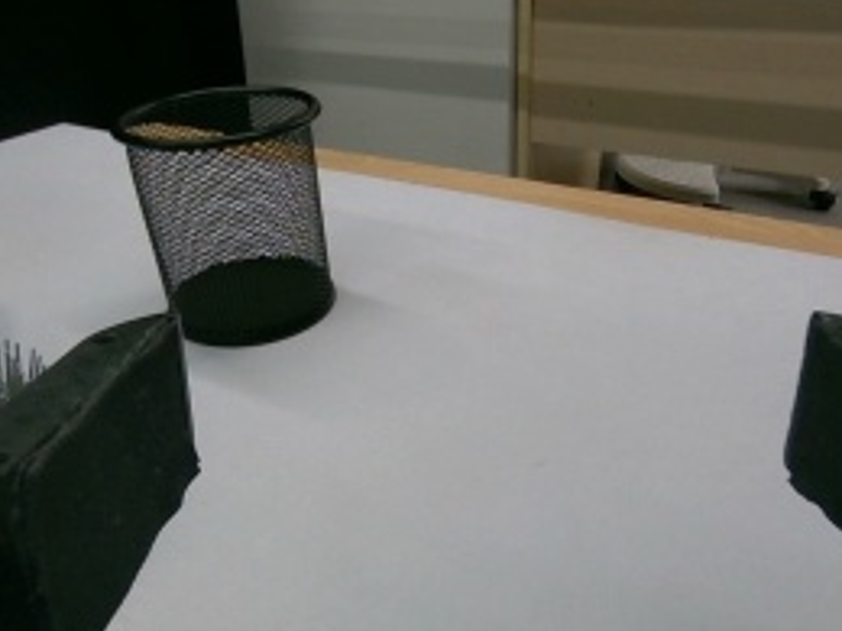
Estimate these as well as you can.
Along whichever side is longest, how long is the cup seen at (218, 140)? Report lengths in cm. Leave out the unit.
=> 13
